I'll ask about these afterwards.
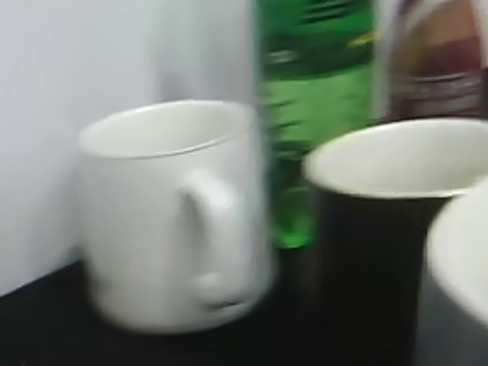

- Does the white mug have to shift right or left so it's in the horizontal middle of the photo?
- Right.
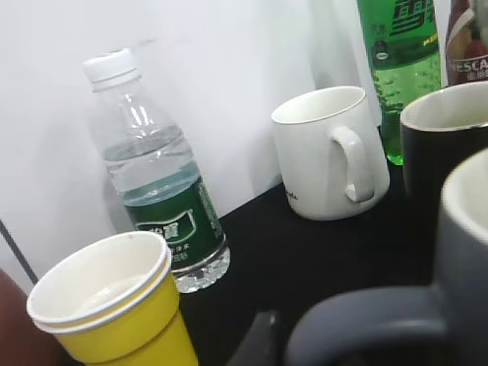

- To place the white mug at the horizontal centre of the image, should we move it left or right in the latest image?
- Left.
